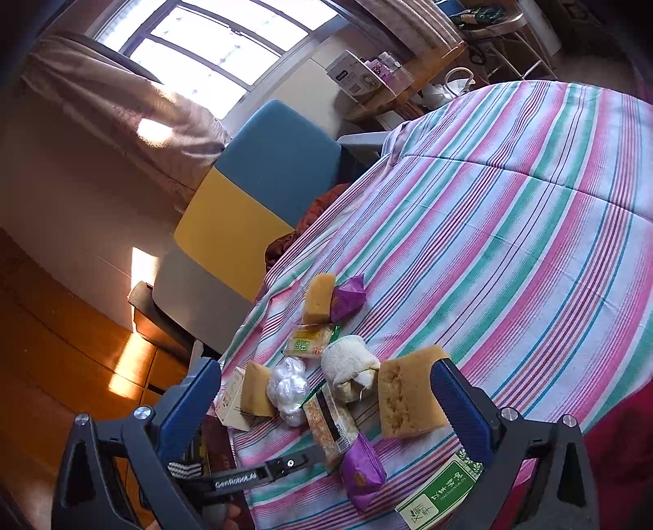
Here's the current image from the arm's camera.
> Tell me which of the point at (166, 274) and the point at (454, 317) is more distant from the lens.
The point at (166, 274)
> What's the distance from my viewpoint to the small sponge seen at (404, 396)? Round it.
17 cm
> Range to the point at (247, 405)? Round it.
32 cm
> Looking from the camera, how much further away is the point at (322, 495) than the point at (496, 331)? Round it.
3 cm
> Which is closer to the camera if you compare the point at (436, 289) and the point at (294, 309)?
The point at (436, 289)
